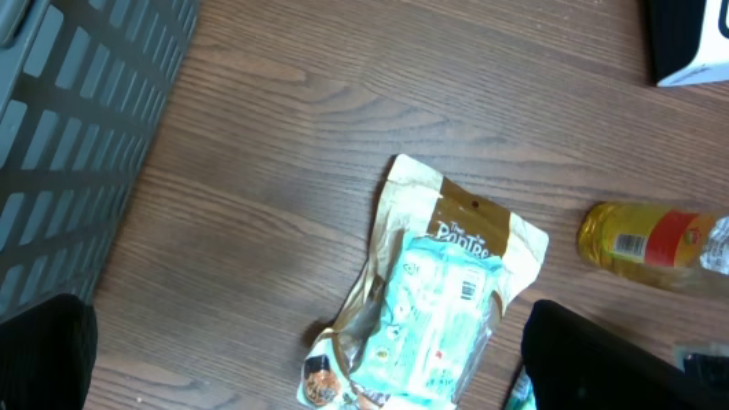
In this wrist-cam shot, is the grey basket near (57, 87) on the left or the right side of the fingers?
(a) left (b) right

a

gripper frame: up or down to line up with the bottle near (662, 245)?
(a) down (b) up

a

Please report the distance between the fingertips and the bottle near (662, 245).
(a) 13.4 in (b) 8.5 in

a

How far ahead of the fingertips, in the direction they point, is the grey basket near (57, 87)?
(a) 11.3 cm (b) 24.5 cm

a

